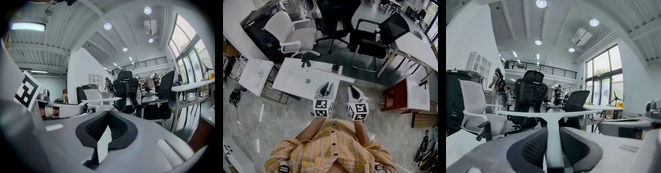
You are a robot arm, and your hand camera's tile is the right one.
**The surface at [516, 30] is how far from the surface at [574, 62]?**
roughly 5.47 m

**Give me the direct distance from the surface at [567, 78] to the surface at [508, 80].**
roughly 5.28 m

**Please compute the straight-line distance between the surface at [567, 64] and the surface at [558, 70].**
roughly 1.10 m

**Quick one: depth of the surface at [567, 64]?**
roughly 6.30 m

